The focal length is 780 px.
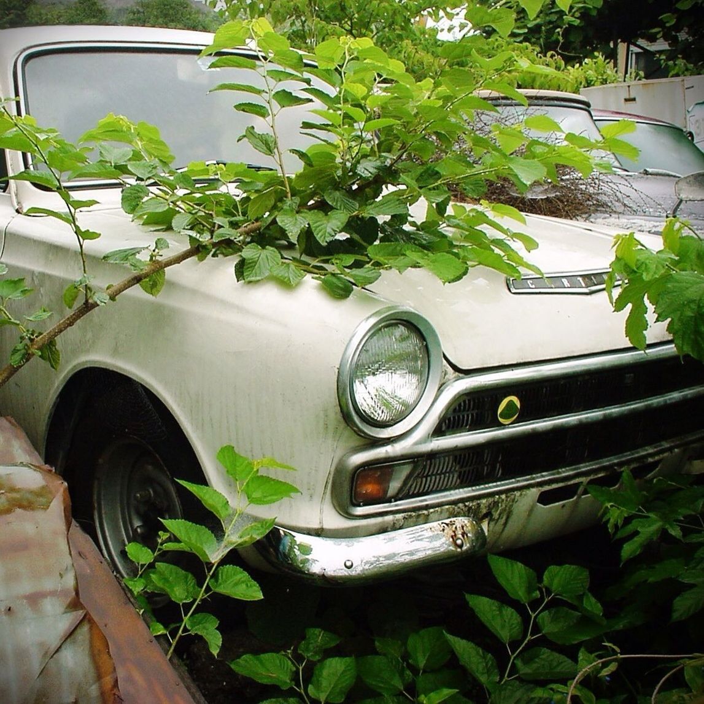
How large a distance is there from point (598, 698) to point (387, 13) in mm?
6396

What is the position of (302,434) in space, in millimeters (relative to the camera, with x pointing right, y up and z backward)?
(-101, -169, -1610)

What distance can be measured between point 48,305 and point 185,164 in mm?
727

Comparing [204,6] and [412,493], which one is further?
[204,6]

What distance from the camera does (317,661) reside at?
2012 mm

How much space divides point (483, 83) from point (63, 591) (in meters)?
1.41

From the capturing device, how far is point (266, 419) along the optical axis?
1634 mm

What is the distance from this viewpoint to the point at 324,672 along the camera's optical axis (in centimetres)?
171

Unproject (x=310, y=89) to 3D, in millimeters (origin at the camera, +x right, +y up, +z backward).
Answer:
(-96, 601, -1797)

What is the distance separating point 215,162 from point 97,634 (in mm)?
1793

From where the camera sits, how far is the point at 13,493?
117cm

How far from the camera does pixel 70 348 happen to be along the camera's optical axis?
2.09m

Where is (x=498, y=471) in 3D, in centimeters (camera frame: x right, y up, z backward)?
(35, -29, -190)

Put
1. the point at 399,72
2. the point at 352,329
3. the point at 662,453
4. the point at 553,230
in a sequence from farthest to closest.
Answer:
the point at 553,230
the point at 662,453
the point at 399,72
the point at 352,329

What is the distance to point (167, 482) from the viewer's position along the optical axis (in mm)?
2023

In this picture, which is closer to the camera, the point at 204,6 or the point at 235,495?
the point at 235,495

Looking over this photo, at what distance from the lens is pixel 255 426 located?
1.65 meters

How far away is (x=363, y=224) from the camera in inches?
75.0

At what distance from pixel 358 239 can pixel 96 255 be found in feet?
2.37

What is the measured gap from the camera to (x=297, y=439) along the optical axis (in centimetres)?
162

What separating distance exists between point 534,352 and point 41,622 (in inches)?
49.1

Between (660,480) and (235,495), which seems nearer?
(235,495)

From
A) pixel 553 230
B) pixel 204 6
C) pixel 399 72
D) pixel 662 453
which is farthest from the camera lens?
pixel 204 6
